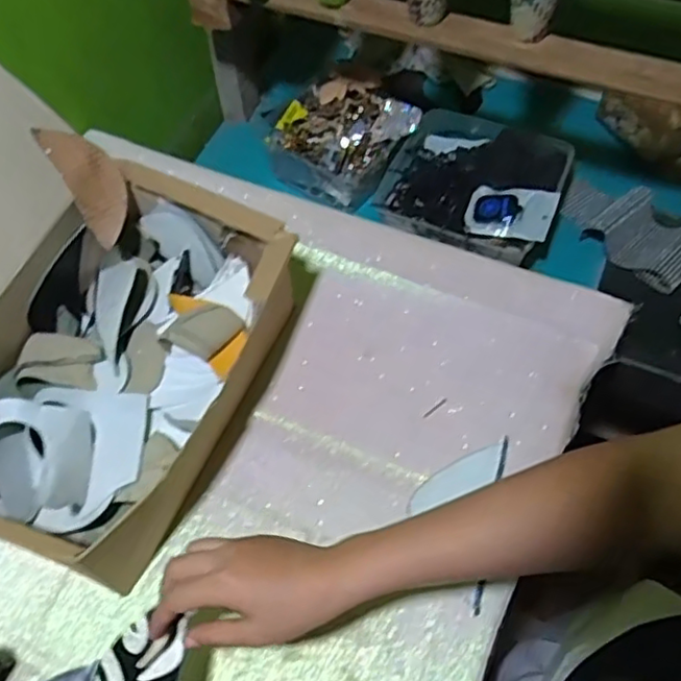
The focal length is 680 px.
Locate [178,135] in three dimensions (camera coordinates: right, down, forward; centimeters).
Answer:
(-22.2, -27.6, 95.3)

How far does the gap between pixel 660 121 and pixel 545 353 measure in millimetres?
435

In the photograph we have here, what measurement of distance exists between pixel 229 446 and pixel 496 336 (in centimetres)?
26.6

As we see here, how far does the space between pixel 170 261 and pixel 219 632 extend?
35.7cm

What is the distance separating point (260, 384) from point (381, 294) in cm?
14.6

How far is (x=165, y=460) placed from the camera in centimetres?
53.3

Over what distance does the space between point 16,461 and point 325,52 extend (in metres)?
0.76

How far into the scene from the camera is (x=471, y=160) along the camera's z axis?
838 millimetres

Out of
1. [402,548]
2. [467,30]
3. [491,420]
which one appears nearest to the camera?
[402,548]

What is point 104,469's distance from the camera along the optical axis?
1.765 ft

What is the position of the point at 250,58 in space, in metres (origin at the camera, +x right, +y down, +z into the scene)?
(-0.140, -0.429, 1.095)

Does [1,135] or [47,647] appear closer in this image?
[47,647]

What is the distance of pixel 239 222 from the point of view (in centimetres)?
59.4

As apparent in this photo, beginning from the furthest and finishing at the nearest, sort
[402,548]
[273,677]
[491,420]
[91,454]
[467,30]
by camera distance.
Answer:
[467,30] > [491,420] > [91,454] > [273,677] > [402,548]

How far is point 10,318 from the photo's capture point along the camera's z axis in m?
0.59

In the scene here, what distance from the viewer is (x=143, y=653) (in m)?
0.43

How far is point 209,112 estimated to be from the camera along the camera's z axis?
3.167 feet

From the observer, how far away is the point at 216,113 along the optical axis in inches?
38.36

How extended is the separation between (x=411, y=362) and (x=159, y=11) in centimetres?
55.0

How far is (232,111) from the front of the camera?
0.98m

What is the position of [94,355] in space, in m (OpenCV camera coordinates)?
(-0.219, 0.014, 0.597)

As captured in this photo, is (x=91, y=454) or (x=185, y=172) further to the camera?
(x=185, y=172)

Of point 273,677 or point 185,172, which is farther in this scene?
point 185,172
